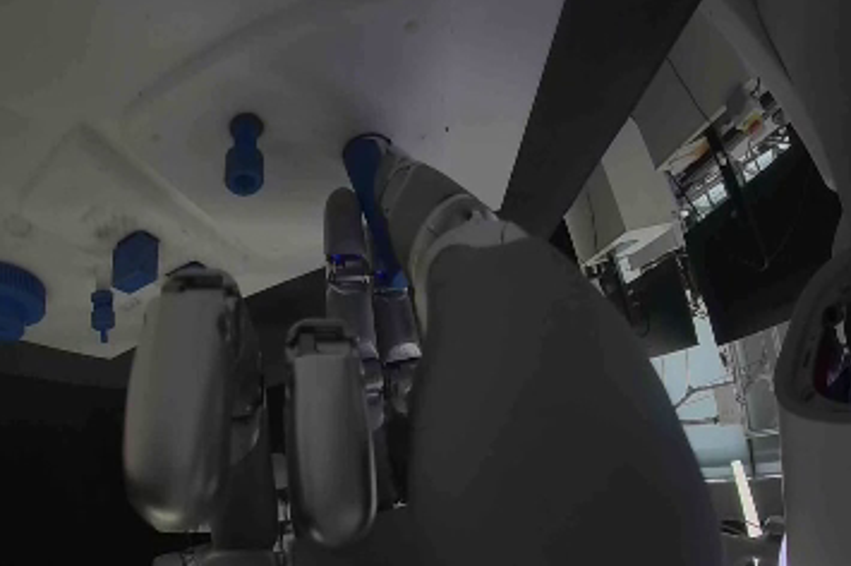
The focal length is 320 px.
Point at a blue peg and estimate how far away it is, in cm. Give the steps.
Location: (248, 152)
Edge pixels: (243, 113), (243, 195)
Span in the image = 195 − 113 = 82 px
Physical span ≈ 2.3 cm
Depth = focal length × physical span / span in the image = 320 × 2.3 / 82 = 9.0 cm
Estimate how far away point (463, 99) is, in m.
0.130
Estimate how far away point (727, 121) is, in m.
0.672
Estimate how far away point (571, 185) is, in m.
0.253
